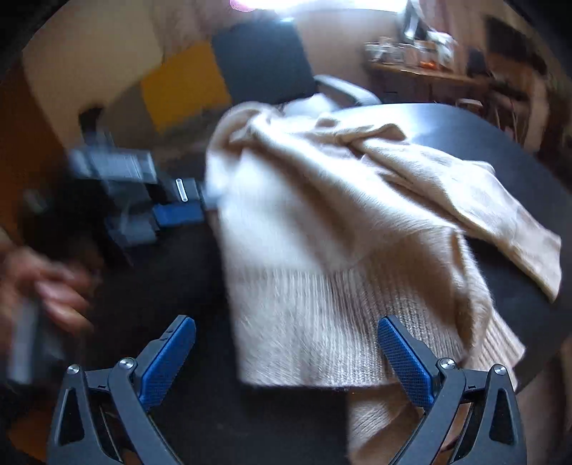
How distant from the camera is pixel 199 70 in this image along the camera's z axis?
0.557 meters

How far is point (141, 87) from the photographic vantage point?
1.806 feet

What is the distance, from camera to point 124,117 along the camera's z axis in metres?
0.621

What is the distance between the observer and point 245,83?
2.002 ft

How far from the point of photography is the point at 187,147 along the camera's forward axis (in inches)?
21.93

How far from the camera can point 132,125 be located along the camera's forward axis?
0.654 m

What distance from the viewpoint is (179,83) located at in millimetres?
581

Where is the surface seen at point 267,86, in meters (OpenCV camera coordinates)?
(-0.061, -0.565, 0.621)

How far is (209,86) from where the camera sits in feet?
1.994

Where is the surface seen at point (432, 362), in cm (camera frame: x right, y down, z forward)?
(4.9, 3.8, 5.3)

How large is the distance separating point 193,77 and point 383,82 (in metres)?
0.901

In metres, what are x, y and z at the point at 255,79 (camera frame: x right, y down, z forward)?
(-0.105, -0.587, 0.602)

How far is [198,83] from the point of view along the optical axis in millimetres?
595
